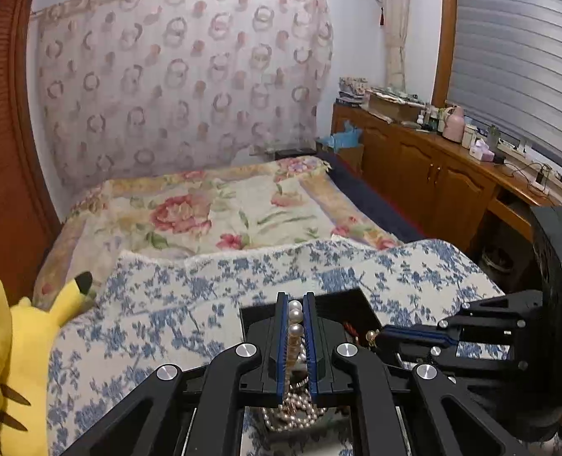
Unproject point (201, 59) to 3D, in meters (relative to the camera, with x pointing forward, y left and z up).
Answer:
(1.467, 0.578, 1.198)

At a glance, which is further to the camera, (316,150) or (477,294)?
(316,150)

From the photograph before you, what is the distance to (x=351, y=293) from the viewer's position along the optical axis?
256mm

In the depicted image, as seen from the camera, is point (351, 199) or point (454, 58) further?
point (454, 58)

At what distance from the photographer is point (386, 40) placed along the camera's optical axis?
61.78 inches

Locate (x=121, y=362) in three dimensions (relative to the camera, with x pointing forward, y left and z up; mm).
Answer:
(222, 187, -151)

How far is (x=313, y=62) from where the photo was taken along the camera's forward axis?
5.669 feet

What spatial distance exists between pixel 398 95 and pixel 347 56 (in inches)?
27.48

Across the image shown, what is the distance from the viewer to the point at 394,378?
2.57 inches

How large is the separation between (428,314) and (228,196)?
936 millimetres

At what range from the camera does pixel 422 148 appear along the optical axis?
52.19 inches

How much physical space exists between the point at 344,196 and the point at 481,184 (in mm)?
754

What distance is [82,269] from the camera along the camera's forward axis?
24.49 inches

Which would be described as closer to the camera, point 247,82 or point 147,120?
point 147,120

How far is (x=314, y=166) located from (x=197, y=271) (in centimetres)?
87.6

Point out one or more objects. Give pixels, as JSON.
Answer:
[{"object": "yellow plush toy", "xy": [13, 353]}]

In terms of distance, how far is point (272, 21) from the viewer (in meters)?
1.448

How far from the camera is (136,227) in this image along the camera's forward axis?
2.873ft
